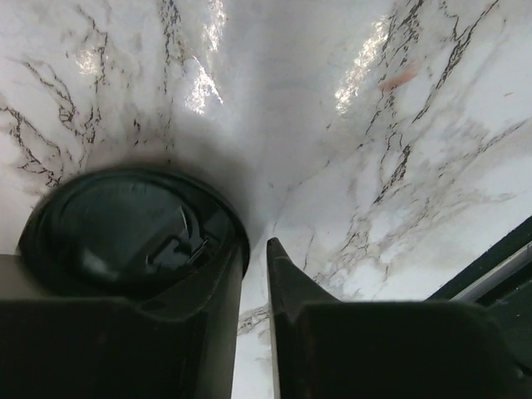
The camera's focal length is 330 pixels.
Are my finger tips less than 1 in off from the black lid? Return a boolean. Answer: False
